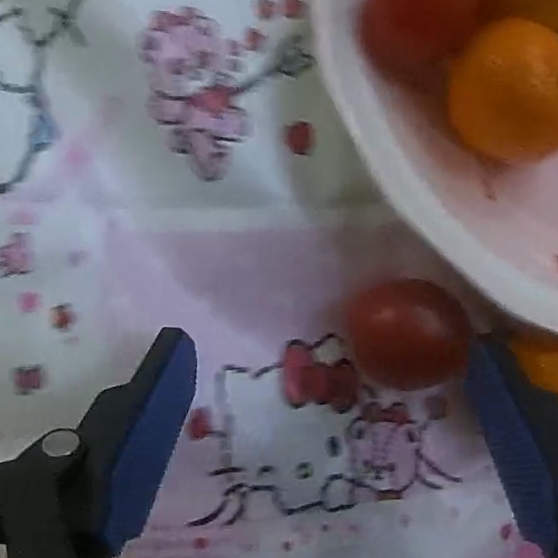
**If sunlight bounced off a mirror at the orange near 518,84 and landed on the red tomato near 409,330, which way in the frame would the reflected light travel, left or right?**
Left

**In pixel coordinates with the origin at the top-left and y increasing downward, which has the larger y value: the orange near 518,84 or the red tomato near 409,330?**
The red tomato

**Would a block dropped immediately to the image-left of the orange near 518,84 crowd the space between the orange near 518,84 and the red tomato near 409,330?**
Yes

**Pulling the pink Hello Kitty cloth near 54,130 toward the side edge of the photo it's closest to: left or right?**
Left

